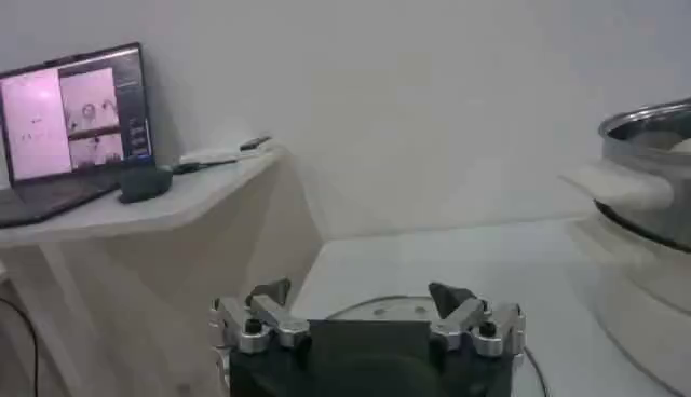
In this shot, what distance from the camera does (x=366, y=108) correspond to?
66.2 cm

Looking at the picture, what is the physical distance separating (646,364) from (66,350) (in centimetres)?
106.3

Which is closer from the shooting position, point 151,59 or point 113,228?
point 113,228

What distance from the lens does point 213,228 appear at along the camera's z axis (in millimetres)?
806

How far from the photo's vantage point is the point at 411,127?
0.66 meters

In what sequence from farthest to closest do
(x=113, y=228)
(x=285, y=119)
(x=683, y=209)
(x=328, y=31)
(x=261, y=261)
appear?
(x=261, y=261) → (x=285, y=119) → (x=328, y=31) → (x=113, y=228) → (x=683, y=209)

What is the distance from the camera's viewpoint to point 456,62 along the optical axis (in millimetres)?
608

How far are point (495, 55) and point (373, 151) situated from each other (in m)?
0.26

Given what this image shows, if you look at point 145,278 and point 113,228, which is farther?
point 145,278

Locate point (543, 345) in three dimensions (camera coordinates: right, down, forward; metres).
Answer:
(0.221, 0.162, 0.390)

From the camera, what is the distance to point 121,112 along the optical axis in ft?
2.29

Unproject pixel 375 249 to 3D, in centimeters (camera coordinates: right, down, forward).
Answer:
(6.0, 9.6, 67.4)

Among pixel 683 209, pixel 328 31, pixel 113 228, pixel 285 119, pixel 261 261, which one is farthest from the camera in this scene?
pixel 261 261

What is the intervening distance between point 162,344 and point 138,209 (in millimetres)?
672

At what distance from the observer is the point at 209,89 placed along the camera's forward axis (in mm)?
706

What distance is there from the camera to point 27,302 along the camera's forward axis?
76.8 centimetres

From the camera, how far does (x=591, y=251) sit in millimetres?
322

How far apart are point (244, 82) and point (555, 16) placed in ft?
1.79

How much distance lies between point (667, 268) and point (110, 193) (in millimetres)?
690

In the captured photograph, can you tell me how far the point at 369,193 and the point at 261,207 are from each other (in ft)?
0.78

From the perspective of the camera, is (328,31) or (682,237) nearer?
(682,237)

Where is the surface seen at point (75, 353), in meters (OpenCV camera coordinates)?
(-0.641, 0.368, 0.844)

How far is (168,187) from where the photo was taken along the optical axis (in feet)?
1.72
